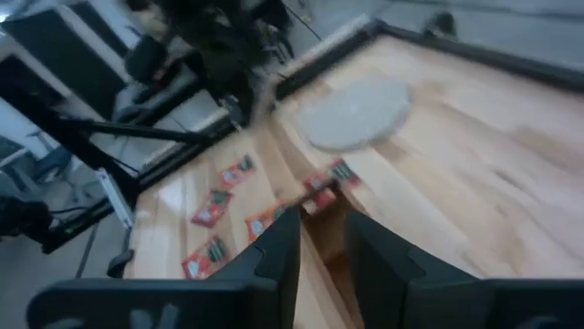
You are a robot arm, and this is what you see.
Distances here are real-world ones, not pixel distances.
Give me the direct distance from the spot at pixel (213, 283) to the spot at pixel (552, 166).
The spot at pixel (213, 283) and the spot at pixel (552, 166) are 15.9 in apart.
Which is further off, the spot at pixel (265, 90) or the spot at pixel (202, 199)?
Out of the spot at pixel (265, 90) and the spot at pixel (202, 199), the one further from the camera is the spot at pixel (265, 90).
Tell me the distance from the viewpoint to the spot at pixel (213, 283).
The distance between the lens and the spot at pixel (213, 283) is 1.4 in.
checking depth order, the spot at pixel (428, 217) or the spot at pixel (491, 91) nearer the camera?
Of the spot at pixel (428, 217) and the spot at pixel (491, 91), the shallower in depth is the spot at pixel (428, 217).
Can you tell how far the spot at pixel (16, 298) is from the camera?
The distance between the camera and the spot at pixel (16, 298) comes out to 87.6 in.
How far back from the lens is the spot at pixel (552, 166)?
The spot at pixel (552, 166) sits 12.5 in from the camera.
